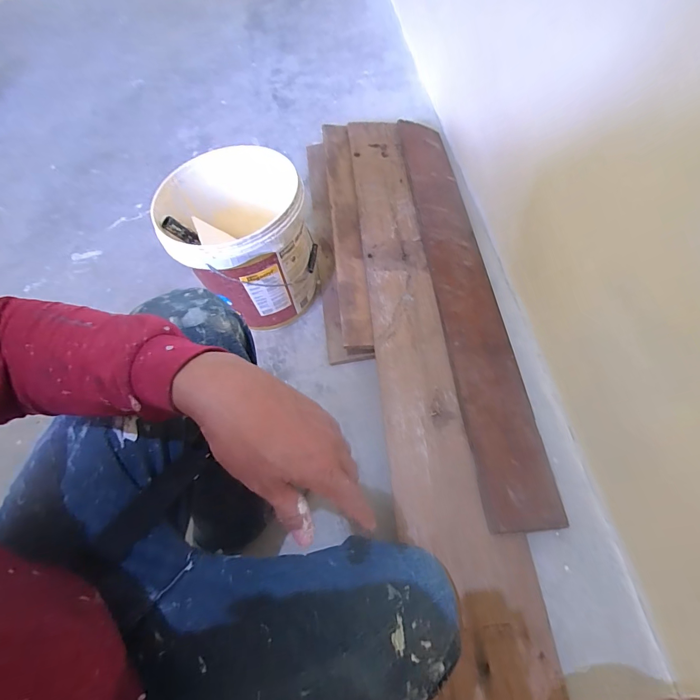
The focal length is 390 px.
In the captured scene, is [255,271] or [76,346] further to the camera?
[255,271]

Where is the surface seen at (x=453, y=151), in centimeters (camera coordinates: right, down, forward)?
(32.8, -63.1, 125.0)

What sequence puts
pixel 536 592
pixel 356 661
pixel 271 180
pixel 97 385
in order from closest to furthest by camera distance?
pixel 97 385
pixel 356 661
pixel 536 592
pixel 271 180

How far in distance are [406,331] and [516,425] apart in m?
0.29

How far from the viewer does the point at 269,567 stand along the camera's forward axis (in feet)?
1.45

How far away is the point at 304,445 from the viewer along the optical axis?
282 mm

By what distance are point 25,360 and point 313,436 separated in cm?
24.7

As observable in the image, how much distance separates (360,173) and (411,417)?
744 mm

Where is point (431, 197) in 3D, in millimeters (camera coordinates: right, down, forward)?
(223, -417, 1077)

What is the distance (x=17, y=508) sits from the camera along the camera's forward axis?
1.287 ft

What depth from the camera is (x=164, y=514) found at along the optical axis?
0.42 meters

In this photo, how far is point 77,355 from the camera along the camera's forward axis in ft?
1.02

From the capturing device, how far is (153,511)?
1.341 ft

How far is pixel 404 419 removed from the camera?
75.3 centimetres

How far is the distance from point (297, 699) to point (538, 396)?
26.49 inches

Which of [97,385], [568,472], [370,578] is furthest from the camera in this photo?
[568,472]

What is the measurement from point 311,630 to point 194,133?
1588 millimetres

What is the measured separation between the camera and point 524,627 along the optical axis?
23.72 inches

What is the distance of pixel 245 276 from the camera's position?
78.7 cm

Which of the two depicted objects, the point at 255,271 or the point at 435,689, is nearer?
the point at 435,689

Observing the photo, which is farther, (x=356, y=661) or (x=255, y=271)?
(x=255, y=271)

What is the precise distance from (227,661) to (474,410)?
0.55 meters

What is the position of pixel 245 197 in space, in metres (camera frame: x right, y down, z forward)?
(-0.240, -0.352, 0.906)
